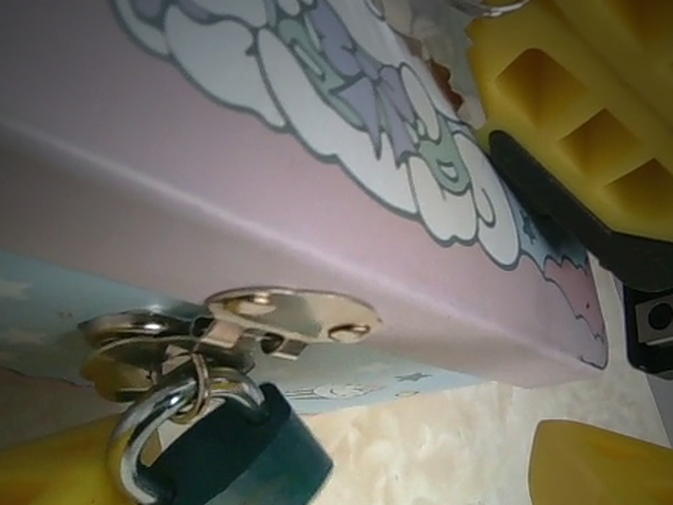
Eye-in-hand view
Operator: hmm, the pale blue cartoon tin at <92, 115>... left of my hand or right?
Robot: Left, judging by the image.
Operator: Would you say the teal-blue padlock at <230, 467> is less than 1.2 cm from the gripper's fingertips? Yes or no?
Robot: No
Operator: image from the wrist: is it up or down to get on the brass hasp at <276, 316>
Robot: It has to go up to point at the brass hasp at <276, 316>.
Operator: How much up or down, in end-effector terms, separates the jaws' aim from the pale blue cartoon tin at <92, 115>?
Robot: 6.1 cm up relative to the gripper axis.
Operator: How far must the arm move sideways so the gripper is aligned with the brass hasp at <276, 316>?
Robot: My estimate is 0.8 cm left.
